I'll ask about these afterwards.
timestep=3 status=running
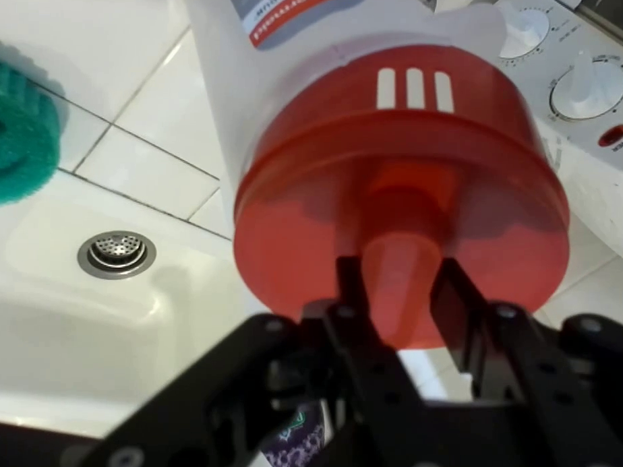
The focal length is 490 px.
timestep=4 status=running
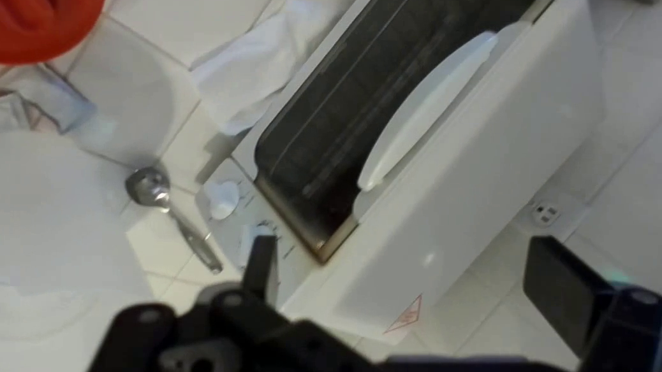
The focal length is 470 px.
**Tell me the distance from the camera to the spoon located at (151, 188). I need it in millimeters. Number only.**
460

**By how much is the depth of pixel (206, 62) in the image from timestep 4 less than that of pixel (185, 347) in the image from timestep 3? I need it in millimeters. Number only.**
366

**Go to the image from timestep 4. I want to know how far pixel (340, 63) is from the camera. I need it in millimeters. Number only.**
466

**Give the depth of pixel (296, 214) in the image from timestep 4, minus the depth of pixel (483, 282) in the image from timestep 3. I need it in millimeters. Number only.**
233

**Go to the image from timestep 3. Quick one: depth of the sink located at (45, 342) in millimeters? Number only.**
742

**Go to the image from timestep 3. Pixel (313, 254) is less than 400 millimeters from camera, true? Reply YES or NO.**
YES

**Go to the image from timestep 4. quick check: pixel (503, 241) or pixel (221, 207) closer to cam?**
pixel (221, 207)

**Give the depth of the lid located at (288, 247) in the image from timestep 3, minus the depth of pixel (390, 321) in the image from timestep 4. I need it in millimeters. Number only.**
-326

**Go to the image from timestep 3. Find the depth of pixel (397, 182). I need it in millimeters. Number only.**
146

